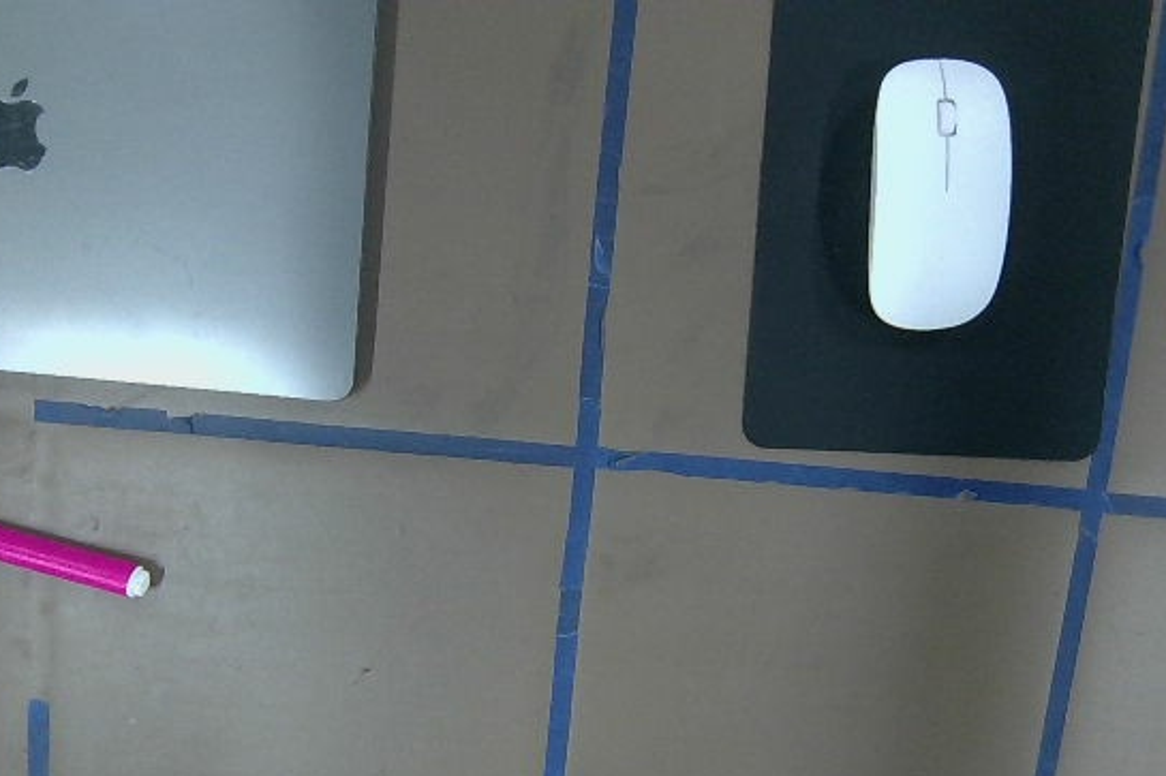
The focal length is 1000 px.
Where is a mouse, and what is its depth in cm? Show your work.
Position in the image: (942, 193)
Edge pixels: (940, 58), (940, 330)
Span in pixels = 330 − 58 = 272 px
Real span ≈ 11.4 cm
Depth = focal length × real span / span in pixels = 1000 × 11.4 / 272 = 41.9 cm
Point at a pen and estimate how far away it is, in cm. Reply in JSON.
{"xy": [3, 541], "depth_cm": 44.9}
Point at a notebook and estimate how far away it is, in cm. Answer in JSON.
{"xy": [123, 193], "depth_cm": 43.1}
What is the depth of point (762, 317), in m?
0.45
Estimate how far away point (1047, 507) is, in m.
0.47
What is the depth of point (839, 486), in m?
0.46
